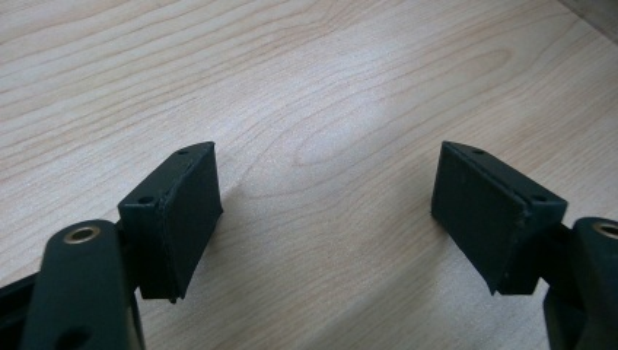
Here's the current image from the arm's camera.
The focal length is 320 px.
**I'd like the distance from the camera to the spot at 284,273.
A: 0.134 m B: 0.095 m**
B

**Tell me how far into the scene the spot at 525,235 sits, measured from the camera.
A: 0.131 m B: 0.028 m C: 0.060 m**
C

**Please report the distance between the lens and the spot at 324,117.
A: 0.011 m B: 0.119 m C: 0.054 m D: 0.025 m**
B

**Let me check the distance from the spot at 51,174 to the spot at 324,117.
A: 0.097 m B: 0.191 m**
A

